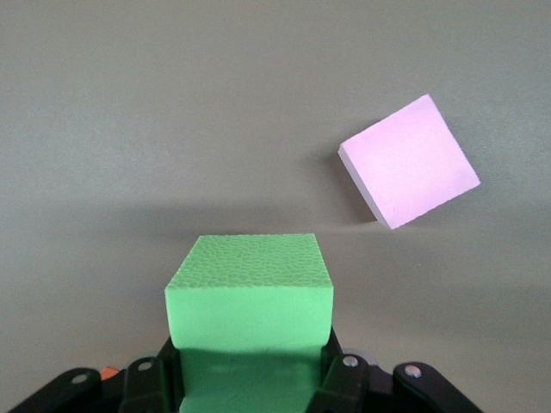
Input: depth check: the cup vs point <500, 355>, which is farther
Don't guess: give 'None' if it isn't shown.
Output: None
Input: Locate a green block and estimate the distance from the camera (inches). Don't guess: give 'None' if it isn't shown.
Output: <249, 297>, 4 in
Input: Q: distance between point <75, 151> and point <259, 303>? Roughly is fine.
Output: Straight line: 10 in.
